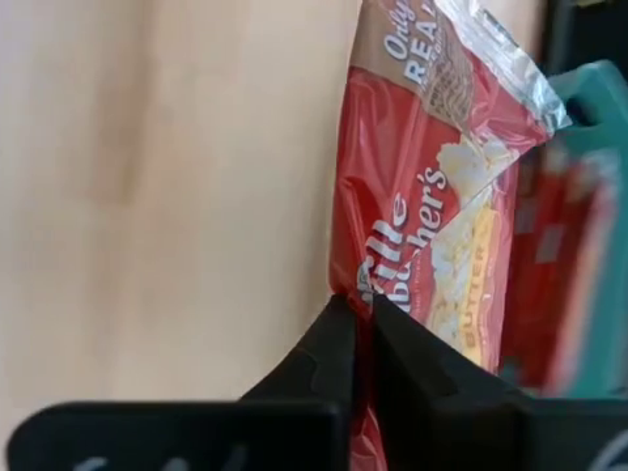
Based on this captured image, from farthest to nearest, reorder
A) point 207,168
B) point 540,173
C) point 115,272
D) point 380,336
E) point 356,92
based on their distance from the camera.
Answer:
1. point 540,173
2. point 207,168
3. point 115,272
4. point 356,92
5. point 380,336

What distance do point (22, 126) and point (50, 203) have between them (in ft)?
0.11

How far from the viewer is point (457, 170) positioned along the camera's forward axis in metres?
0.12

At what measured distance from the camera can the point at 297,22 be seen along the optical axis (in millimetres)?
258

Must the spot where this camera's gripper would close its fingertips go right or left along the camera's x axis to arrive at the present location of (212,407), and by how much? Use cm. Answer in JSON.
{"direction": "left", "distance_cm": 2.1}

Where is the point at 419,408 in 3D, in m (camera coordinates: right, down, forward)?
(0.016, 0.026, 0.063)

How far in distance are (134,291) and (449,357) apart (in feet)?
0.58

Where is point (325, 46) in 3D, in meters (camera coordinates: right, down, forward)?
(0.007, -0.123, 0.274)

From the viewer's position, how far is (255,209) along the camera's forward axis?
0.818ft

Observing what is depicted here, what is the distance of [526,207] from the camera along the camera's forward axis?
1.033 feet

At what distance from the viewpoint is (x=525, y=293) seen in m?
0.30

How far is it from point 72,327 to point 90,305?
0.039ft

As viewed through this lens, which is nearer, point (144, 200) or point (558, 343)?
point (144, 200)

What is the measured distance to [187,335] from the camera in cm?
22.7

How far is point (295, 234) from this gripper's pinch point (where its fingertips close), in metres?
0.16

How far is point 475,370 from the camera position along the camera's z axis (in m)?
0.07

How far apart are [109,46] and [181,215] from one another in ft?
0.28

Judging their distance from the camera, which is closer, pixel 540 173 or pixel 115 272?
pixel 115 272

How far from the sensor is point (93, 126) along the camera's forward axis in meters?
0.19

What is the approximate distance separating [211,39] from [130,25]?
0.04m

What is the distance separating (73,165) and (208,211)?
0.222 ft

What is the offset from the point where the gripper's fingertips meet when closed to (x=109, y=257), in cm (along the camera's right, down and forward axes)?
(-10.9, -0.9, 9.0)

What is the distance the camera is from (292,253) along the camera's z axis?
27.0 cm

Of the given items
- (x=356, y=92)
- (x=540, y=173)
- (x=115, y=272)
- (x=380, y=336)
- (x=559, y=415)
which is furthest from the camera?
(x=540, y=173)

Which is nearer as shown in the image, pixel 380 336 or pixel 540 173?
pixel 380 336

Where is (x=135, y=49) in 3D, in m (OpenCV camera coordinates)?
(-0.084, -0.088, 0.200)

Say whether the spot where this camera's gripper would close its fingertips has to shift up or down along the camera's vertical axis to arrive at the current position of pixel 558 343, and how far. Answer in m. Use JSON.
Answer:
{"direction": "down", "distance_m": 0.056}
